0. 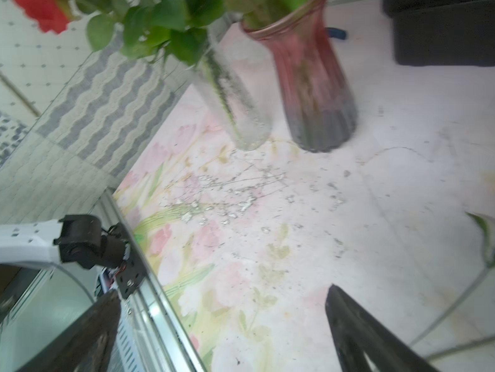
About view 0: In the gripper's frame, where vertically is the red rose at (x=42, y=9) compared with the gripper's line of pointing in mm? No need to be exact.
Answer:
Up: 144 mm.
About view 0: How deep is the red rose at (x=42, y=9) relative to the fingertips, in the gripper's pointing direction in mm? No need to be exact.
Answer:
242 mm.
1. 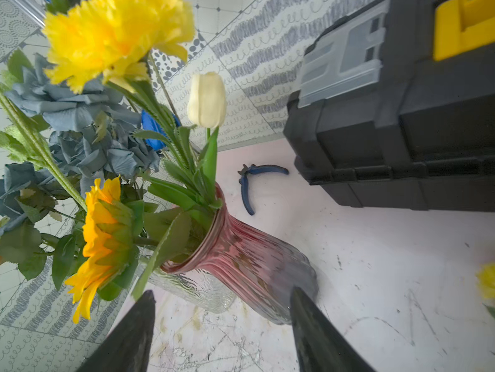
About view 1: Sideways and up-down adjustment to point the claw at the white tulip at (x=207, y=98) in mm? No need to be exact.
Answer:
Left: 11 mm, up: 66 mm.
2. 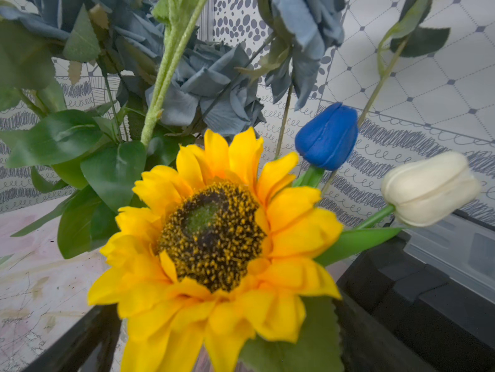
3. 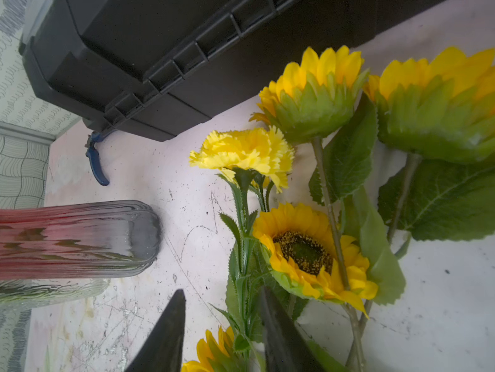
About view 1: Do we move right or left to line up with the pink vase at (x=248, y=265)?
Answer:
Right.
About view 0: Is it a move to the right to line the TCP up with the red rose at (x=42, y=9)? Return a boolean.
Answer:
False
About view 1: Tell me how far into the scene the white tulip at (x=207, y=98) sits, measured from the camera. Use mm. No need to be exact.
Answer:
166 mm.
